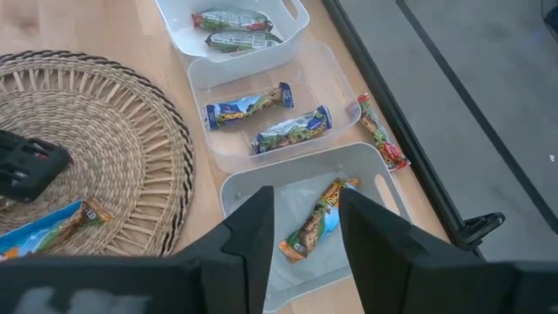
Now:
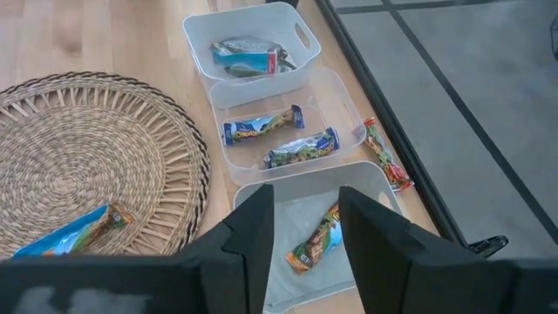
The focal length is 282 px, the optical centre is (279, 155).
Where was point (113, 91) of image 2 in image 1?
[80, 72]
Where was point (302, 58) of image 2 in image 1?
[290, 30]
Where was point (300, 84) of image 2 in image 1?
[288, 58]
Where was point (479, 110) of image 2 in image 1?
[468, 80]
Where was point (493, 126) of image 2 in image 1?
[482, 96]
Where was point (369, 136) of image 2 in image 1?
[363, 114]
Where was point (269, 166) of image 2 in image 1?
[258, 150]
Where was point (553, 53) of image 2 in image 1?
[542, 18]
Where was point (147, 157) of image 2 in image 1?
[124, 145]
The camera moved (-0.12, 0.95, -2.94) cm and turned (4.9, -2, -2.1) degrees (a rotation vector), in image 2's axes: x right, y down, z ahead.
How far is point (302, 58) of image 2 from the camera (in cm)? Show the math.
In image 1: (290, 30)
Lens distortion: small
With the camera's turn undone = (290, 30) rotated by (-4.9, 2, 2.1) degrees = (303, 58)
Disparity in x = 303 - 302 = 1 px, too small to triangulate
Estimated depth: about 49.3 cm
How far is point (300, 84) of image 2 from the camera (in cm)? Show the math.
In image 1: (288, 58)
Lens distortion: small
With the camera's turn undone = (288, 58) rotated by (-4.9, 2, 2.1) degrees = (301, 85)
Disparity in x = 301 - 300 = 1 px, too small to triangulate
Estimated depth: about 49.7 cm
